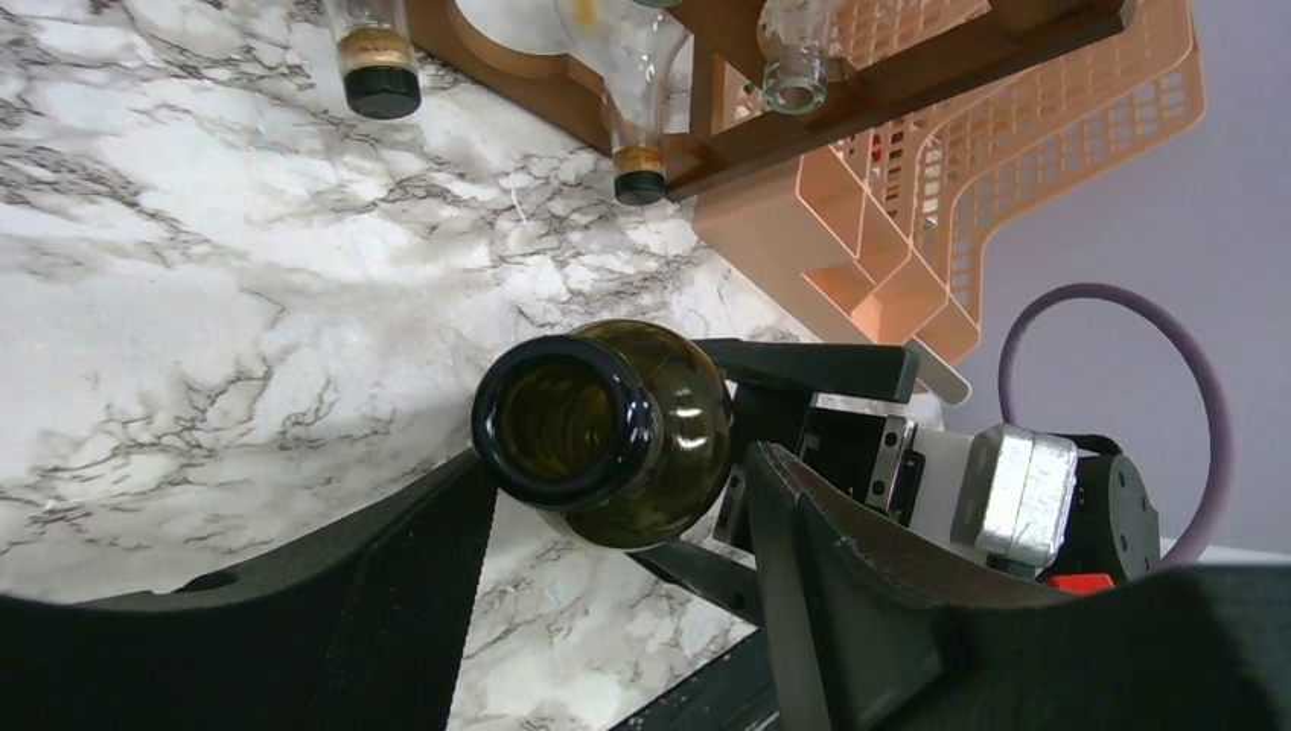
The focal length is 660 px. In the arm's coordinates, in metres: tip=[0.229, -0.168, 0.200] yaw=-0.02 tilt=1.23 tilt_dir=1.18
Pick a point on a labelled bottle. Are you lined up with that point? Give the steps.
Labelled bottle: at (553, 410)
Going straight down, the gripper lands at: (313, 480)
Gap right in the picture ≈ -0.023 m (as if seen from straight overhead; perspective puts the point's pixel right of the landing spot)
Gap up in the picture ≈ 0.008 m
Picture right, in the arm's axes = (cos(yaw), sin(yaw)) = (cos(-0.02), sin(-0.02)) = (1.000, -0.020)
Picture up, in the arm's axes = (-sin(yaw), cos(yaw)) = (0.020, 1.000)
Move = gap right * picture right + gap up * picture up = -0.023 * (1.000, -0.020) + 0.008 * (0.020, 1.000) = (-0.023, 0.008) m
Target = tip + move = (0.229, -0.168) + (-0.023, 0.008) = (0.206, -0.160) m
Distance to move = sqrt((-0.023)^2 + 0.008^2) = 0.024 m
Lined up (within 0.02 m)? 0.024 >= 0.02, so no
